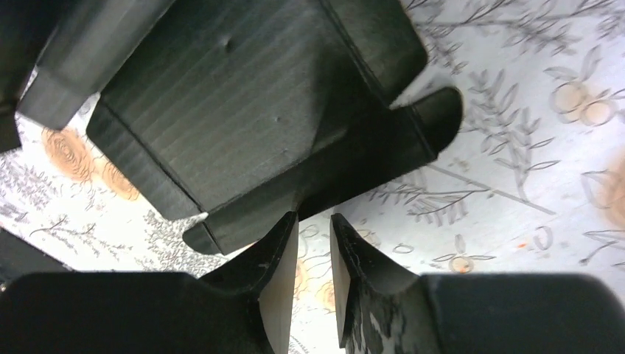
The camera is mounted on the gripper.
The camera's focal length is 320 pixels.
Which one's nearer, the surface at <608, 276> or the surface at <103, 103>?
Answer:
The surface at <608, 276>.
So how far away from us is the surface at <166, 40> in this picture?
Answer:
Roughly 135 mm.
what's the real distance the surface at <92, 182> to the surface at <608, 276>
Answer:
Roughly 267 mm.
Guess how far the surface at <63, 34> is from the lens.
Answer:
Roughly 108 mm.
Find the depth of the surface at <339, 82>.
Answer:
Roughly 126 mm.
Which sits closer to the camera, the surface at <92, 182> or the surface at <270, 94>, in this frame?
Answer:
The surface at <270, 94>.
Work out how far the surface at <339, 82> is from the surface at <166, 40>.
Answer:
Roughly 77 mm.
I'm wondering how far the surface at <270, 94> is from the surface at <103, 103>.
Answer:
Roughly 94 mm.
